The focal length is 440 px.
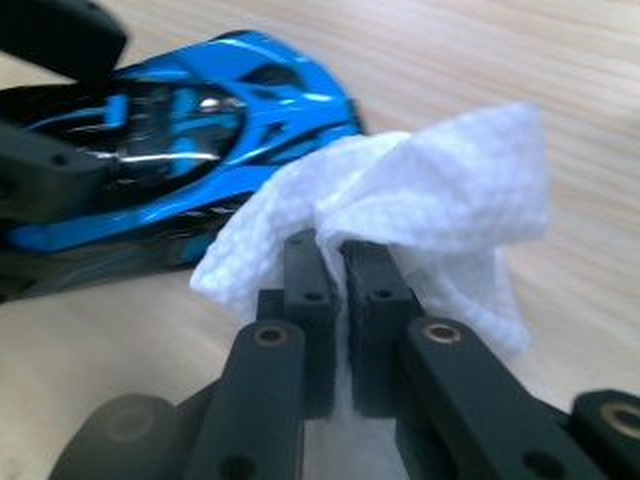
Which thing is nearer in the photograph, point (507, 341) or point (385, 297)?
point (385, 297)

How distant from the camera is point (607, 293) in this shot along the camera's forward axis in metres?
0.107

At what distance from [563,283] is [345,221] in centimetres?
6.4

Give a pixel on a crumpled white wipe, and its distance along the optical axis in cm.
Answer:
[427,189], 7.4 cm

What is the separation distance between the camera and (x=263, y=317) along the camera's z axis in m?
0.074

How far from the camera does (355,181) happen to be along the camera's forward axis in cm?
8.3

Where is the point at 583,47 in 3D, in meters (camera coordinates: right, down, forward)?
(0.083, -0.061, 0.142)

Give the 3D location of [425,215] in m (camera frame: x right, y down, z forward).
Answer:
(0.017, -0.004, 0.072)

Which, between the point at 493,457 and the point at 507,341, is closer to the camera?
the point at 493,457

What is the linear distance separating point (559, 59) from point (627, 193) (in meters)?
0.051

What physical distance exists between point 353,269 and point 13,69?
0.630 ft

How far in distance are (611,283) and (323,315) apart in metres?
0.080

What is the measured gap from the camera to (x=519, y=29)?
0.149m

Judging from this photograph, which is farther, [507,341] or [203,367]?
[203,367]

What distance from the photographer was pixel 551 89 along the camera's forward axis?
0.136 metres

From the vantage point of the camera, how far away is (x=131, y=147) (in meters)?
0.108

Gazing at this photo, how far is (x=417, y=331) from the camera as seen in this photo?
65 mm

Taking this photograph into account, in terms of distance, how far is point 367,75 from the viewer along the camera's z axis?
149 millimetres
